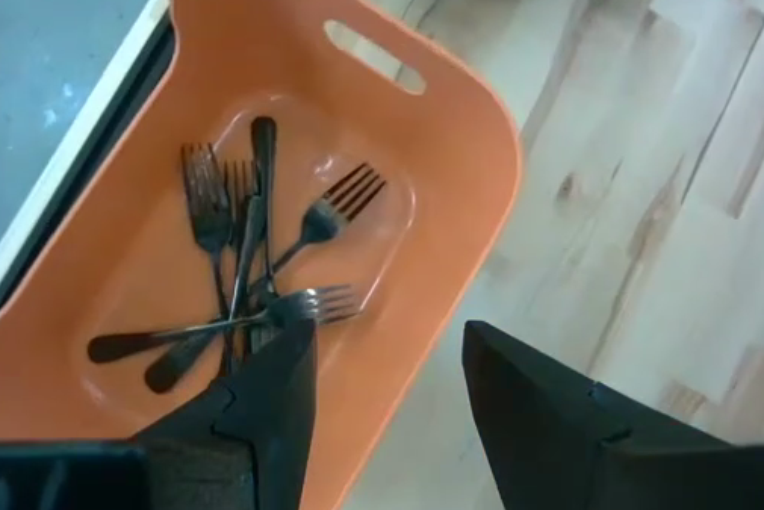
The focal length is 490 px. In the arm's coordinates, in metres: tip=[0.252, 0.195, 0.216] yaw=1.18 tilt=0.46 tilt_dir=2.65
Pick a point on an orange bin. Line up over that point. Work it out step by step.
Orange bin: pixel (5, 383)
Going straight down, the gripper lands at: (348, 319)
Offset right in the picture ≈ -0.179 m
Offset up in the picture ≈ -0.031 m
Picture right, in the arm's axes = (cos(yaw), sin(yaw)) = (cos(1.18), sin(1.18)) = (0.381, 0.925)
Picture up, in the arm's axes = (-sin(yaw), cos(yaw)) = (-0.925, 0.381)
Move = offset right × picture right + offset up × picture up = -0.179 × (0.381, 0.925) + (-0.031) × (-0.925, 0.381) = (-0.040, -0.177) m
Goal = tip + move = (0.252, 0.195) + (-0.040, -0.177) = (0.212, 0.018) m
Length of the move = √((-0.040)² + (-0.177)²) = 0.181 m
Lined up already (within 0.02 m)? 0.181 ≥ 0.02, so no
